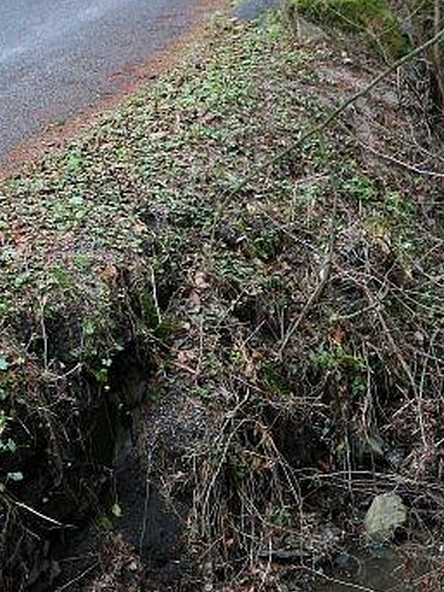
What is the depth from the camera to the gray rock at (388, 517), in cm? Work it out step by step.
Edge pixels: (385, 492), (385, 542)
Real span across the line of sight ≈ 34.0 cm
Span in pixels = 542 - 492 = 50 px
Focal length ≈ 960 px
Distance = focal length * real span / span in pixels = 960 * 34.0 / 50 = 652.8 cm
